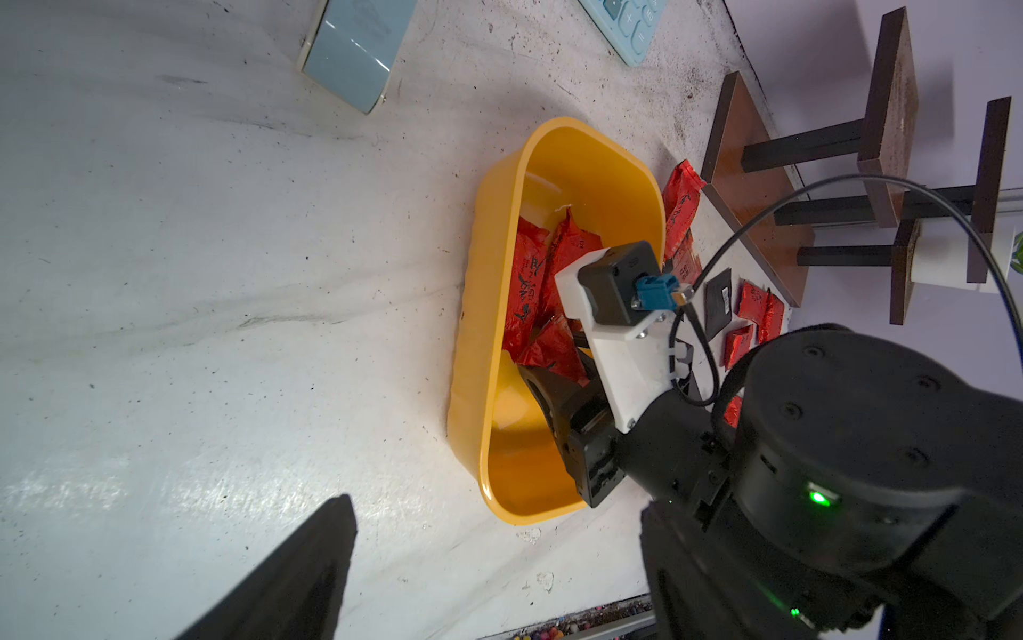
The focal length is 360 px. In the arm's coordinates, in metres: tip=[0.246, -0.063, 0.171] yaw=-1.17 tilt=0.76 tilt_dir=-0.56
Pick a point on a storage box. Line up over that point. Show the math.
Storage box: at (476, 310)
Where the gripper would land: (345, 391)
Gap right in the picture ≈ 0.070 m
Gap up in the picture ≈ 0.045 m
Picture right, in the arm's axes = (cos(yaw), sin(yaw)) = (cos(-1.17), sin(-1.17)) = (0.390, -0.921)
Picture up, in the arm's axes = (-sin(yaw), cos(yaw)) = (0.921, 0.390)
Move = gap right × picture right + gap up × picture up = 0.070 × (0.390, -0.921) + 0.045 × (0.921, 0.390) = (0.069, -0.047) m
Target = tip + move = (0.246, -0.063) + (0.069, -0.047) = (0.315, -0.110) m
Distance to move = √(0.069² + (-0.047)²) = 0.083 m
Lined up before the move (within 0.02 m)? 0.083 ≥ 0.02, so no
